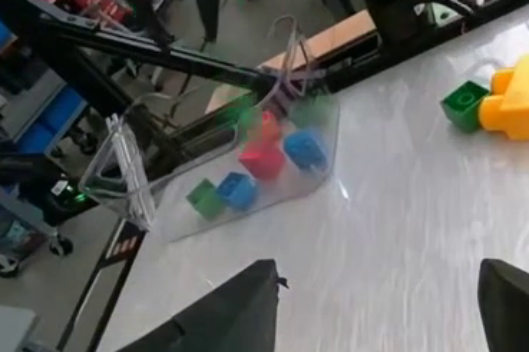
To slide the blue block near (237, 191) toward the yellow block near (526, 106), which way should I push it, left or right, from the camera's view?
right
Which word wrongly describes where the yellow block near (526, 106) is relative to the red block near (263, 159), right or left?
left
